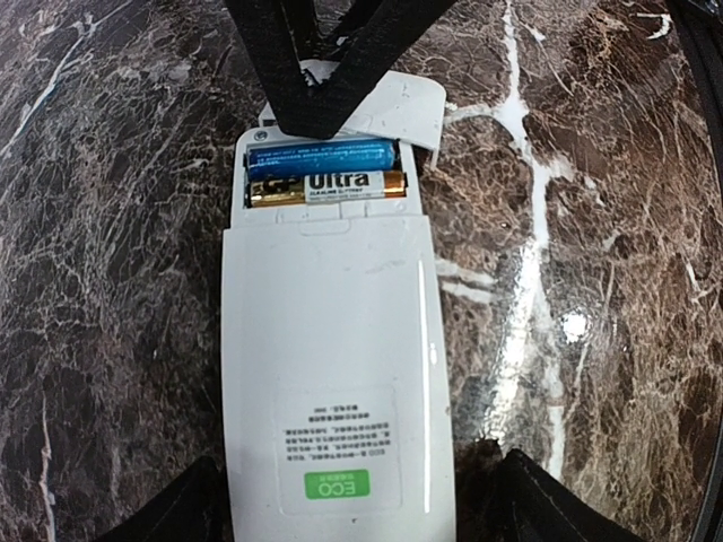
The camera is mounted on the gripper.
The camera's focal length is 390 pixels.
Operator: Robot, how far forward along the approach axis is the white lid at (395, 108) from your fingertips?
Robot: 2.3 inches
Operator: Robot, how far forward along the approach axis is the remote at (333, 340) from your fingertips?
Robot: 0.5 inches
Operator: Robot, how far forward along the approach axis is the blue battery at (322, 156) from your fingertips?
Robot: 1.8 inches
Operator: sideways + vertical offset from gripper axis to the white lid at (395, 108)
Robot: right 0.4 inches, up 3.4 inches
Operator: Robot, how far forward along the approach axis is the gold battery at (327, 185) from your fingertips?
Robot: 1.6 inches
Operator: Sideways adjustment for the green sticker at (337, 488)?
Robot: left 0.2 inches
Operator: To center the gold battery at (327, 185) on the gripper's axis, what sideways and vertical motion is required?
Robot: left 0.4 inches, up 2.6 inches
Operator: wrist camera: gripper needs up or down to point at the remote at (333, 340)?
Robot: up
